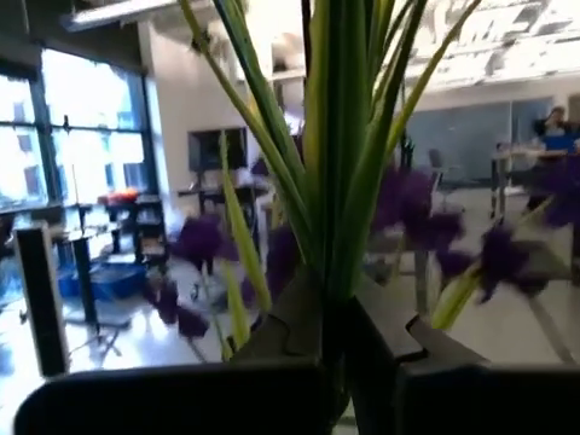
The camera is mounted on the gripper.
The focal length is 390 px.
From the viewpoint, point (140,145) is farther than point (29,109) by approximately 0.96 m.
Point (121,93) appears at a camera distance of 4.73 m.
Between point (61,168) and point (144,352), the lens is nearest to point (144,352).
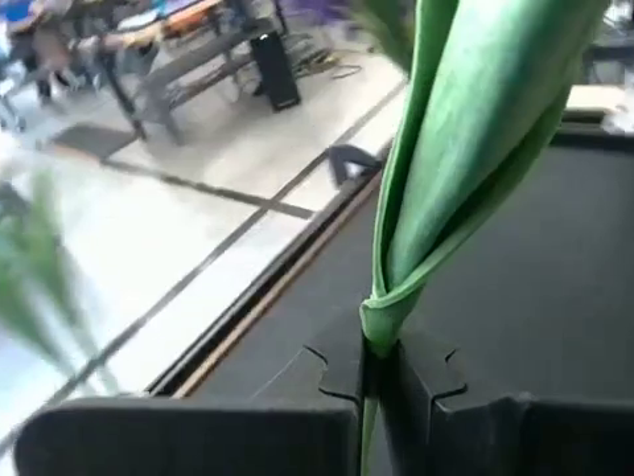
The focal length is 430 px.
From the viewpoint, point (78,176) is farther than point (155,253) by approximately 1.32 m.
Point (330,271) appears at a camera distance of 0.54 m.
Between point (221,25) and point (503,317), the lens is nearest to point (503,317).
